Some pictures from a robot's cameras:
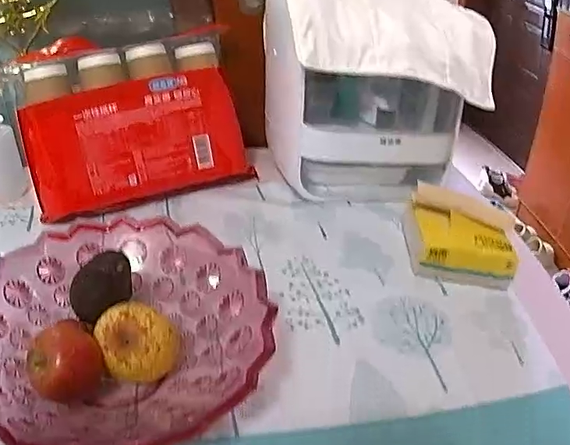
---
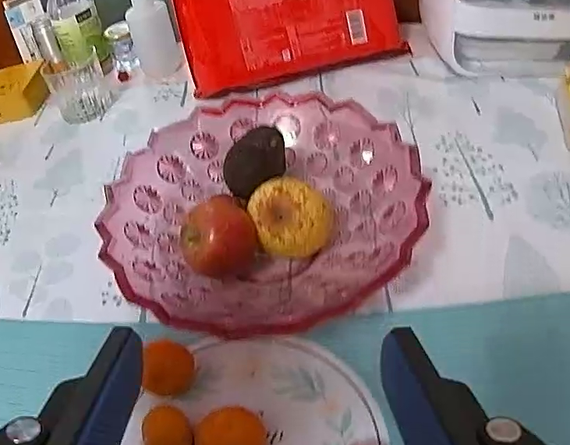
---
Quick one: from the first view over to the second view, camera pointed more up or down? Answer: down
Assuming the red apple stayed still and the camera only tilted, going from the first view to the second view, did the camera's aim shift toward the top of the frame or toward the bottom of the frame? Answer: toward the bottom of the frame
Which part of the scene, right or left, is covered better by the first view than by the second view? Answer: right
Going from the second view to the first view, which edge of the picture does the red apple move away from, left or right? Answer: right
